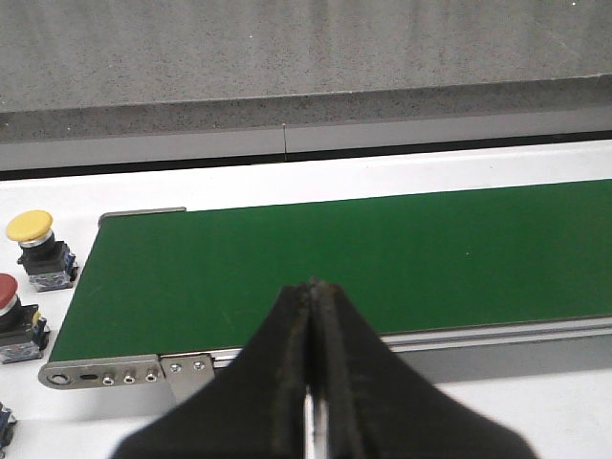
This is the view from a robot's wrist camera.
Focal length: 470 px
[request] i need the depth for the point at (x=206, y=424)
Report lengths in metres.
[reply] It's about 0.063 metres away.
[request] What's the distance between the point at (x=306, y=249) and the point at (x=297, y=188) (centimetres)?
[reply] Roughly 18.2 centimetres.
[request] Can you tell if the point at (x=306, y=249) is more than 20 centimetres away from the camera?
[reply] Yes.
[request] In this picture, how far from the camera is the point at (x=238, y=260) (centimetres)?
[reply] 38.4 centimetres or so.
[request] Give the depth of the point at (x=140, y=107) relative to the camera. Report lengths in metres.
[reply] 0.539 metres, roughly.
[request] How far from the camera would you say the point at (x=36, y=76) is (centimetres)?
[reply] Maybe 59.8 centimetres.
